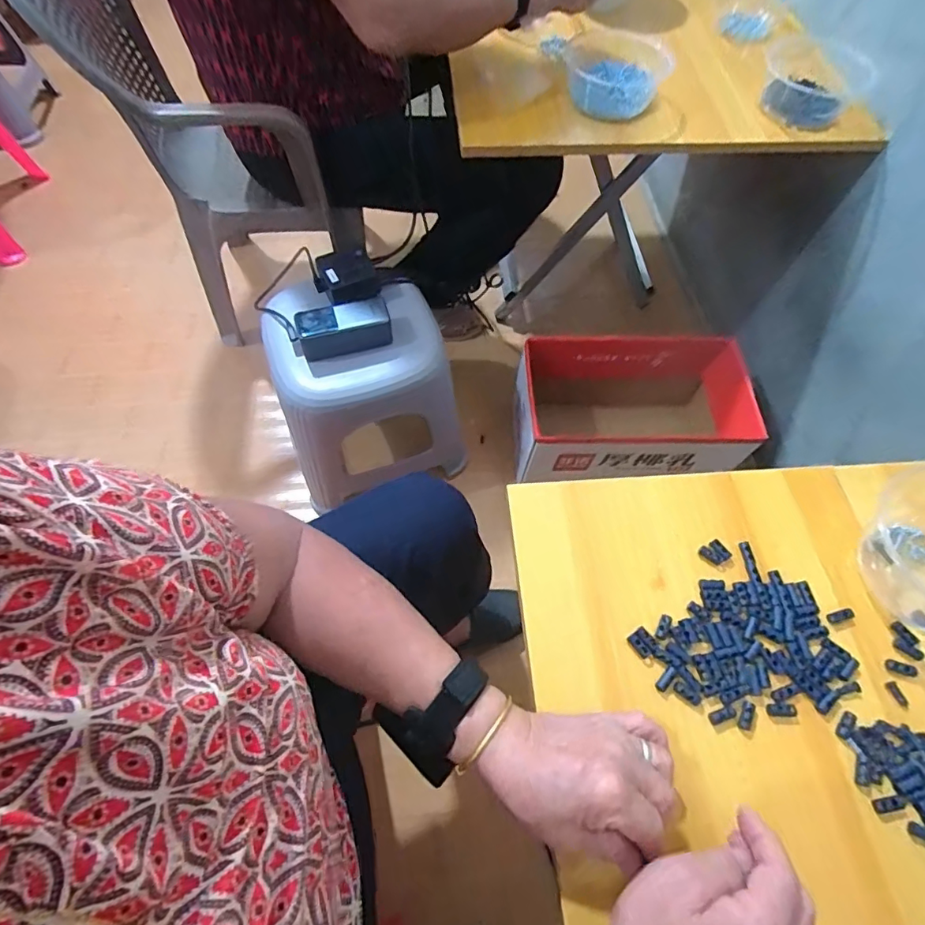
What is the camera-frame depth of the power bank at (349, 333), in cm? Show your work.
Edges: (296, 337), (391, 320)
Physical size parallel to the image plane ≈ 13.7 cm
Size in the image = √((391 − 296)² + (337 − 320)²) = 97 px
Focal length ≈ 510 px
Depth = focal length × physical size / size in the image = 510 × 13.7 / 97 = 72.0 cm
